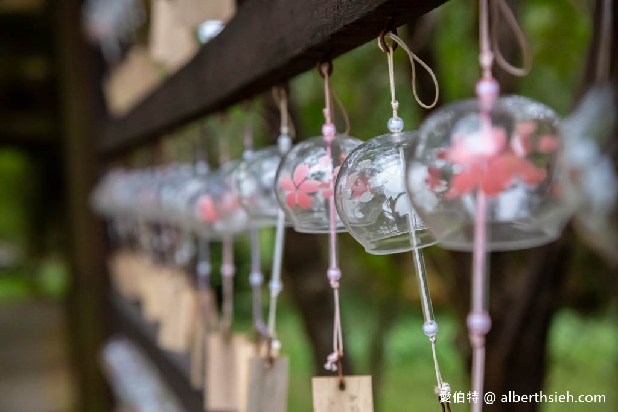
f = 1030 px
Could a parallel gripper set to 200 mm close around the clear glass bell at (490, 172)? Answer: Yes
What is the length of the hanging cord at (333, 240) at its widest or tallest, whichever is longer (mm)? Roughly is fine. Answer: Based on the photo, the length of the hanging cord at (333, 240) is estimated at 228 mm.
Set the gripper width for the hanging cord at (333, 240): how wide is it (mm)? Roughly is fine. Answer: The true width of the hanging cord at (333, 240) is 4 mm.
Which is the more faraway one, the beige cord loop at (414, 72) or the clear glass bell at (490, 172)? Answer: Between the beige cord loop at (414, 72) and the clear glass bell at (490, 172), the one lying at greater depth is the beige cord loop.
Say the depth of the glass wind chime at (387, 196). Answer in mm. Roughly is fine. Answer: The camera's distance to the glass wind chime at (387, 196) comes out to 655 mm.
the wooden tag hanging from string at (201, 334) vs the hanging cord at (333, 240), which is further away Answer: Depth comparison of the wooden tag hanging from string at (201, 334) and the hanging cord at (333, 240): the farther is the wooden tag hanging from string.
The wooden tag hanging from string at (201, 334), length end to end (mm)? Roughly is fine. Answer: The estimate for the length of the wooden tag hanging from string at (201, 334) is 112 mm.
